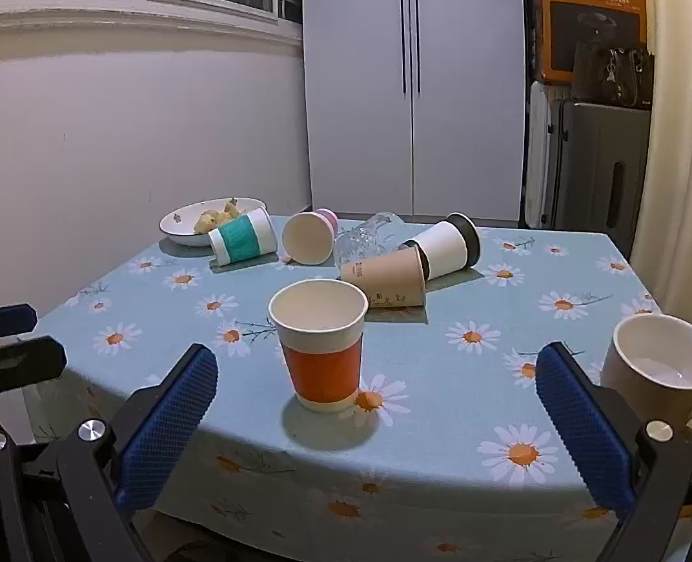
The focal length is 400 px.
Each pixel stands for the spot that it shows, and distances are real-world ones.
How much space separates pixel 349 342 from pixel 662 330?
0.265 m

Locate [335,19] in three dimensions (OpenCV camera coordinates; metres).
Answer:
(-0.064, -1.171, 1.506)

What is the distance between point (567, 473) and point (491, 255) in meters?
0.378

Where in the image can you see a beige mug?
(663, 373)

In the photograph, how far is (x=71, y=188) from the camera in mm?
716

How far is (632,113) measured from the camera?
36.23 inches

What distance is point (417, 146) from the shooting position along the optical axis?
5.525ft

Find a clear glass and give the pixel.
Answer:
[369, 237]

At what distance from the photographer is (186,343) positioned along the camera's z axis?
408 mm

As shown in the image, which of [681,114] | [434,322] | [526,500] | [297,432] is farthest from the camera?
[681,114]

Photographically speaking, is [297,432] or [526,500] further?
[297,432]

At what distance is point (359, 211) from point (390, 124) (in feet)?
1.483

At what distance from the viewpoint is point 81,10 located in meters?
0.567

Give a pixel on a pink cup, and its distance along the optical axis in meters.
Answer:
[309,235], 0.555 meters

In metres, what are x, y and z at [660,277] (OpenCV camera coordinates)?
(1.048, 0.019, 1.028)

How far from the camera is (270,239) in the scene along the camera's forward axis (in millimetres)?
576

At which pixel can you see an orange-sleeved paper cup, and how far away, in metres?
(322, 345), 0.273 metres

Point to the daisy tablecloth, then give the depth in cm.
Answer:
(482, 431), 28.1 cm

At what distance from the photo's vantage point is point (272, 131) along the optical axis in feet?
5.086

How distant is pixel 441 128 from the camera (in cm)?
161.2

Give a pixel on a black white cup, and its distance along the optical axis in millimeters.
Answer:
(447, 247), 481 millimeters

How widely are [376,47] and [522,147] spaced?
789 mm

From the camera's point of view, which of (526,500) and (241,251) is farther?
(241,251)
